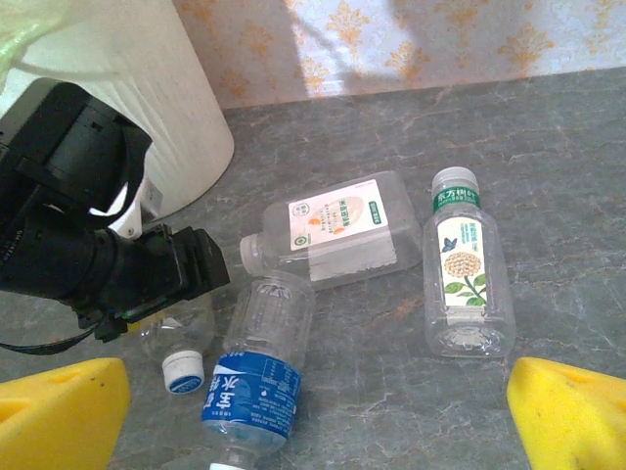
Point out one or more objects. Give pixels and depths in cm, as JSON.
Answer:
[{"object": "green-cap bottle", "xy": [465, 269], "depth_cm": 26.4}, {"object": "blue-label bottle", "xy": [256, 372], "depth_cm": 25.9}]

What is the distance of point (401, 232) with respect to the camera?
0.311m

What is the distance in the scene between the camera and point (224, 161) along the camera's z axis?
0.528 metres

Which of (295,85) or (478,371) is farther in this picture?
(295,85)

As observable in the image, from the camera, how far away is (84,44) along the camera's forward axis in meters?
0.345

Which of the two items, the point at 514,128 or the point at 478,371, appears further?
the point at 514,128

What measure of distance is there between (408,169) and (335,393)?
25.3cm

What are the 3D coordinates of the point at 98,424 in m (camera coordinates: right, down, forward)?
(-0.047, 0.042, 0.082)

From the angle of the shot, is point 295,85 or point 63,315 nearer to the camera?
point 63,315

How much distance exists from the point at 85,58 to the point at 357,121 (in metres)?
0.319

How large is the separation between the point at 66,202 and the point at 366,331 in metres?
0.235

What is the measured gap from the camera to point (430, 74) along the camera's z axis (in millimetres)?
518

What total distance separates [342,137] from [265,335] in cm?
31.2

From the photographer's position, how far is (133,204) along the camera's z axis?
0.288m

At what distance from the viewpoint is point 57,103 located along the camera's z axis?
0.693ft

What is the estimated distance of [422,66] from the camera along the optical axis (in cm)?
51.4

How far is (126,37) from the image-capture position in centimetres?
36.8

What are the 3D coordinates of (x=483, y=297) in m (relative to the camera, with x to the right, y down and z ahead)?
(0.109, 0.043, 0.249)
